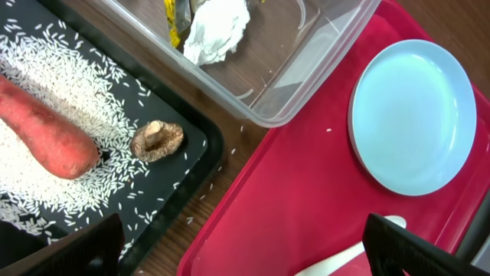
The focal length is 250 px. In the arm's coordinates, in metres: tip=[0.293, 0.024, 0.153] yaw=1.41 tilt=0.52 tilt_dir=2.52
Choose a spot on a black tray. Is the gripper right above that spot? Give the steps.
Black tray: at (204, 154)
Going straight down, the gripper lands at: (205, 173)
Gap right in the image ≈ 0.000 m
Gap up in the image ≈ 0.018 m
Image right, in the arm's axes = (cos(yaw), sin(yaw)) = (cos(1.41), sin(1.41)) = (0.160, 0.987)
Image up, in the arm's axes = (-sin(yaw), cos(yaw)) = (-0.987, 0.160)
Move = gap right * image right + gap up * image up = 0.000 * (0.160, 0.987) + 0.018 * (-0.987, 0.160) = (-0.018, 0.003) m
Goal = tip + move = (0.293, 0.024) + (-0.018, 0.003) = (0.275, 0.027) m
Distance to move = sqrt((-0.018)^2 + 0.003^2) = 0.018 m
Lined up (within 0.02 m)? 0.018 < 0.02, so yes
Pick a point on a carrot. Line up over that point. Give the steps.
Carrot: at (58, 142)
Going straight down, the gripper lands at: (205, 173)
Gap right in the image ≈ -0.114 m
Gap up in the image ≈ 0.029 m
Image right, in the arm's axes = (cos(yaw), sin(yaw)) = (cos(1.41), sin(1.41)) = (0.160, 0.987)
Image up, in the arm's axes = (-sin(yaw), cos(yaw)) = (-0.987, 0.160)
Move = gap right * image right + gap up * image up = -0.114 * (0.160, 0.987) + 0.029 * (-0.987, 0.160) = (-0.047, -0.108) m
Goal = tip + move = (0.293, 0.024) + (-0.047, -0.108) = (0.246, -0.084) m
Distance to move = sqrt((-0.047)^2 + (-0.108)^2) = 0.118 m
Lined up to begin with (within 0.02 m)? 0.118 >= 0.02, so no
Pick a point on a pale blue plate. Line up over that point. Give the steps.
Pale blue plate: at (412, 119)
Going straight down, the gripper lands at: (205, 173)
Gap right in the image ≈ 0.262 m
Gap up in the image ≈ 0.061 m
Image right, in the arm's axes = (cos(yaw), sin(yaw)) = (cos(1.41), sin(1.41)) = (0.160, 0.987)
Image up, in the arm's axes = (-sin(yaw), cos(yaw)) = (-0.987, 0.160)
Move = gap right * image right + gap up * image up = 0.262 * (0.160, 0.987) + 0.061 * (-0.987, 0.160) = (-0.018, 0.268) m
Goal = tip + move = (0.293, 0.024) + (-0.018, 0.268) = (0.275, 0.292) m
Distance to move = sqrt((-0.018)^2 + 0.268^2) = 0.269 m
Lined up to begin with (within 0.02 m)? 0.269 >= 0.02, so no
